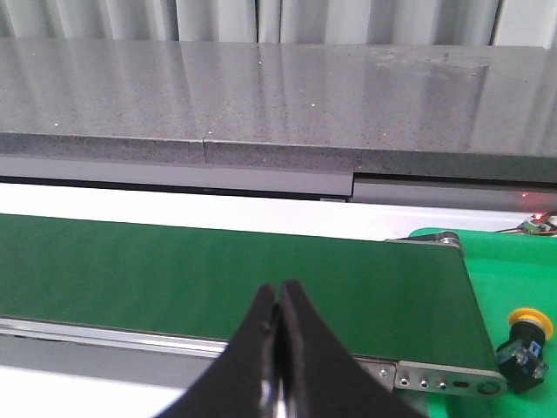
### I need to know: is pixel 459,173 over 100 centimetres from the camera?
No.

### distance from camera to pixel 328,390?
6.7 centimetres.

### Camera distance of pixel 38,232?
48.4 centimetres.

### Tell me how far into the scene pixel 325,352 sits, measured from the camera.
7.9 centimetres.

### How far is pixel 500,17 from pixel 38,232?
107.2 centimetres.

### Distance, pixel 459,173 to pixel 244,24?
75.4 centimetres.

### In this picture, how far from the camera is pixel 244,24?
111.7 centimetres.

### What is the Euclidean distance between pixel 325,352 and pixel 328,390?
1.2 centimetres.

